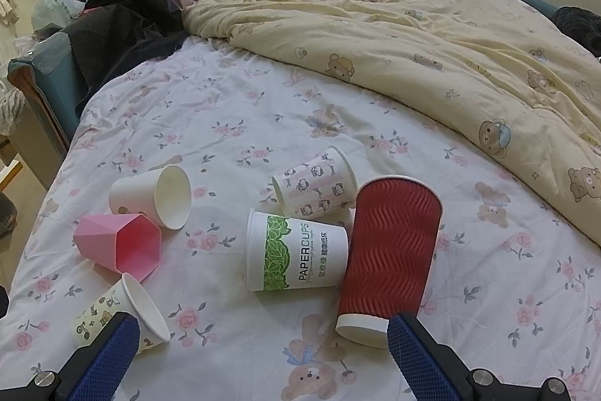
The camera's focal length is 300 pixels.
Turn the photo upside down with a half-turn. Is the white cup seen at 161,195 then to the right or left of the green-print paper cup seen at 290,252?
right
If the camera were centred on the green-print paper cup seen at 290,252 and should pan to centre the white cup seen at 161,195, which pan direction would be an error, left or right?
right
